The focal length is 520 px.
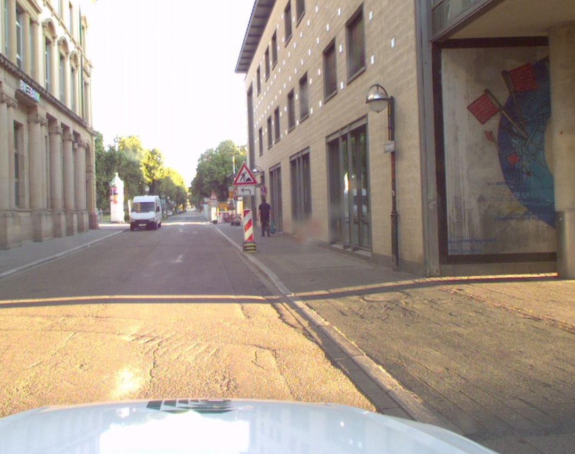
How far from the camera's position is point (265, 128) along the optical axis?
28672 millimetres

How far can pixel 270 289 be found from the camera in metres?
9.97

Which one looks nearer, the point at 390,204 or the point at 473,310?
the point at 473,310

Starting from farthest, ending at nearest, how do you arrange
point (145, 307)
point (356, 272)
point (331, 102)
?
point (331, 102) → point (356, 272) → point (145, 307)

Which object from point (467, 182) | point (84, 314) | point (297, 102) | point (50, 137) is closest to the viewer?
point (84, 314)

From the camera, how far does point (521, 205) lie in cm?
1026

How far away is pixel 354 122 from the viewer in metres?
13.6

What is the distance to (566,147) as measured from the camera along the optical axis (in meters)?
9.62

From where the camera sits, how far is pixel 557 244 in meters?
10.0

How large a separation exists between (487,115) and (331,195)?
6763 millimetres

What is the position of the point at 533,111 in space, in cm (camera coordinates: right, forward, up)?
(424, 1024, 206)

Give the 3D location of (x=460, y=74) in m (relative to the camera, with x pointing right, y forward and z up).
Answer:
(2.99, 10.01, 2.73)

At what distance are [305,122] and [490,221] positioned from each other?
32.6 feet

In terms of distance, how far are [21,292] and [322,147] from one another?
10443 millimetres

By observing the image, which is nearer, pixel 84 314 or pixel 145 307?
pixel 84 314

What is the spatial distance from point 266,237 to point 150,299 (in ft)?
49.3

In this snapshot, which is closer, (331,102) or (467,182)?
(467,182)

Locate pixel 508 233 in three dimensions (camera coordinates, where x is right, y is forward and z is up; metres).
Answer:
(3.80, 10.25, -0.09)

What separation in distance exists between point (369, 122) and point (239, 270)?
4597mm

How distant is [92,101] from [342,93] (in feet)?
90.5

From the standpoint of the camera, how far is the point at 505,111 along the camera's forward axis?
10127mm

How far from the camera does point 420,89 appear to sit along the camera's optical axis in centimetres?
989

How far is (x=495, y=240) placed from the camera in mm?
10220
